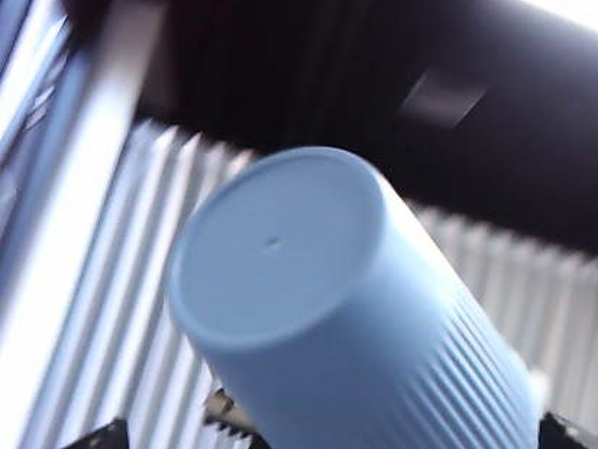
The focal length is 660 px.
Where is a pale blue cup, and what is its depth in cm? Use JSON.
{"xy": [316, 296], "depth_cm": 14.6}
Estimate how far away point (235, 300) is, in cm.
15.8
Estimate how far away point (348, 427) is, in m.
0.158
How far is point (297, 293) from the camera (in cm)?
15.0
